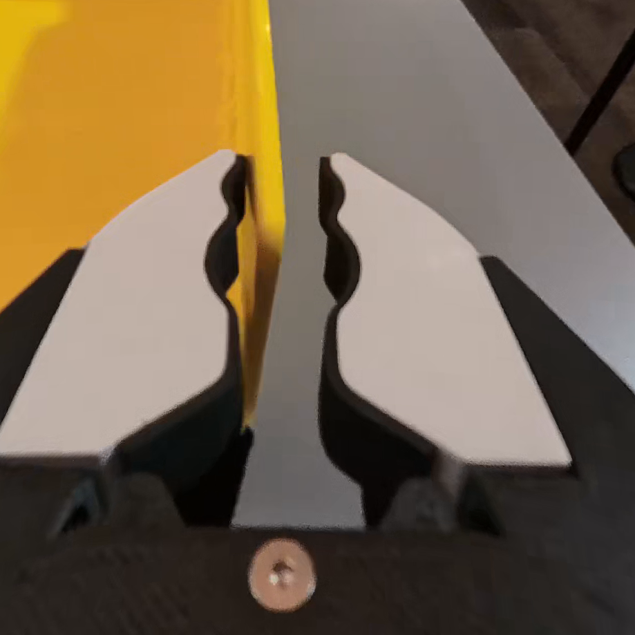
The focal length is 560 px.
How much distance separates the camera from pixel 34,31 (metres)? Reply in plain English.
Judging by eye, pixel 34,31 is 0.264 m from the camera.

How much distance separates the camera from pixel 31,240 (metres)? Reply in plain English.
Judging by eye, pixel 31,240 is 0.210 m from the camera.

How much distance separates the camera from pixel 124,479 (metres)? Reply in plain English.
Judging by eye, pixel 124,479 is 0.066 m from the camera.

